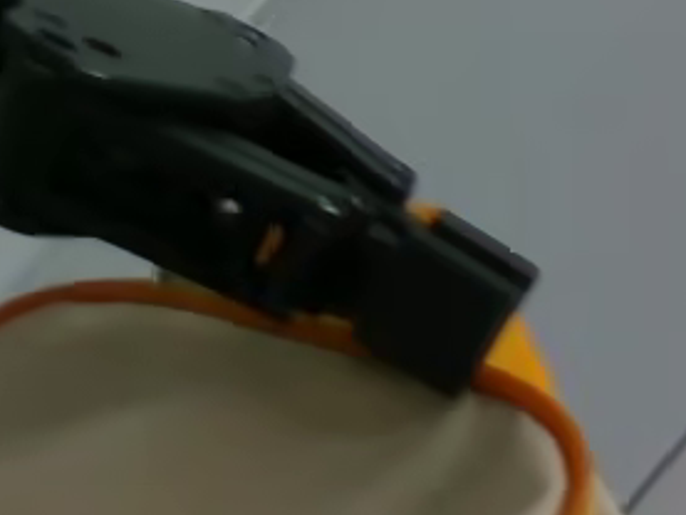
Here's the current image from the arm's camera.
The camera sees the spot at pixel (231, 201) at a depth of 20.6 cm.
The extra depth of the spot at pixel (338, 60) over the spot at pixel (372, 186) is 58.0 cm.
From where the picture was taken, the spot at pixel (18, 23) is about 18.8 cm away.
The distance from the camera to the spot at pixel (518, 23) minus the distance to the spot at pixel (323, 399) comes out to 51.7 cm.
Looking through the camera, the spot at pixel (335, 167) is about 23.0 cm away.
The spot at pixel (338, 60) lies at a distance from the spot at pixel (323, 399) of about 60.0 cm.
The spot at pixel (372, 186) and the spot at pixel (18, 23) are 6.5 cm apart.
